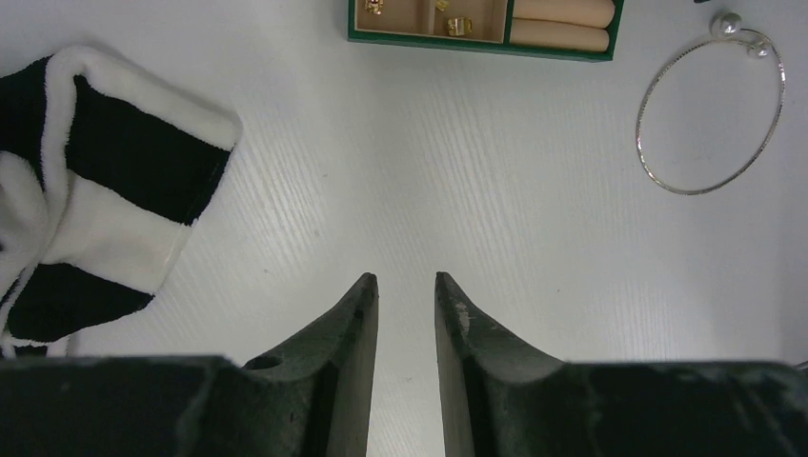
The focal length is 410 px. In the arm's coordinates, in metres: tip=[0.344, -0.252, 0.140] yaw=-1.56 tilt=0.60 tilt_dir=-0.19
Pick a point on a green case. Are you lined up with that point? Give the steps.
Green case: at (357, 35)
Spot straight below the gripper: (380, 202)
Error right in the picture ≈ -0.011 m
Error up in the picture ≈ 0.097 m
Picture right, in the arm's axes = (cos(yaw), sin(yaw)) = (cos(-1.56), sin(-1.56)) = (0.011, -1.000)
Picture up, in the arm's axes = (-sin(yaw), cos(yaw)) = (1.000, 0.011)
Move = error right × picture right + error up × picture up = -0.011 × (0.011, -1.000) + 0.097 × (1.000, 0.011) = (0.097, 0.012) m
Goal = tip + move = (0.344, -0.252) + (0.097, 0.012) = (0.441, -0.240) m
Length of the move = √(0.097² + 0.012²) = 0.098 m
Lined up (within 0.02 m)? 0.098 ≥ 0.02, so no
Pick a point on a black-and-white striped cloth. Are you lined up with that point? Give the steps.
Black-and-white striped cloth: at (116, 148)
Spot straight below the gripper: (380, 202)
Error right in the picture ≈ -0.147 m
Error up in the picture ≈ 0.041 m
Picture right, in the arm's axes = (cos(yaw), sin(yaw)) = (cos(-1.56), sin(-1.56)) = (0.011, -1.000)
Picture up, in the arm's axes = (-sin(yaw), cos(yaw)) = (1.000, 0.011)
Move = error right × picture right + error up × picture up = -0.147 × (0.011, -1.000) + 0.041 × (1.000, 0.011) = (0.039, 0.147) m
Goal = tip + move = (0.344, -0.252) + (0.039, 0.147) = (0.383, -0.105) m
Length of the move = √(0.039² + 0.147²) = 0.152 m
Lined up (within 0.02 m)? 0.152 ≥ 0.02, so no
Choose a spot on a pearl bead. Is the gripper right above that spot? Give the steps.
Pearl bead: at (725, 26)
Spot straight below the gripper: (380, 202)
Error right in the picture ≈ 0.221 m
Error up in the picture ≈ 0.109 m
Picture right, in the arm's axes = (cos(yaw), sin(yaw)) = (cos(-1.56), sin(-1.56)) = (0.011, -1.000)
Picture up, in the arm's axes = (-sin(yaw), cos(yaw)) = (1.000, 0.011)
Move = error right × picture right + error up × picture up = 0.221 × (0.011, -1.000) + 0.109 × (1.000, 0.011) = (0.111, -0.220) m
Goal = tip + move = (0.344, -0.252) + (0.111, -0.220) = (0.455, -0.472) m
Length of the move = √(0.111² + (-0.220)²) = 0.246 m
Lined up (within 0.02 m)? 0.246 ≥ 0.02, so no
